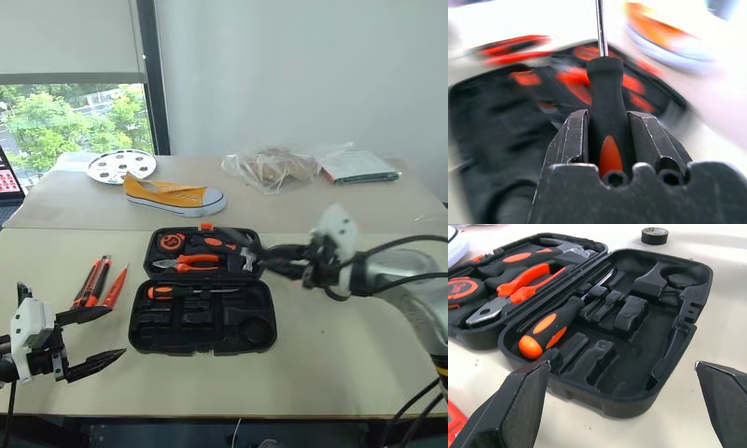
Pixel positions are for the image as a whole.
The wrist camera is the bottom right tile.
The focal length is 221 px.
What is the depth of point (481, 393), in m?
0.180
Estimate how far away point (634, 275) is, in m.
0.299
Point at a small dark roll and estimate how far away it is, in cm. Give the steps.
Position in the image: (655, 234)
Edges: (641, 235), (667, 237)
Span in pixels = sqrt((667 - 641)^2 + (237 - 235)^2) = 26 px
Actual span ≈ 4.7 cm
Depth = focal length * actual span / span in pixels = 221 * 4.7 / 26 = 40.0 cm
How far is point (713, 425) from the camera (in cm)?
8.8
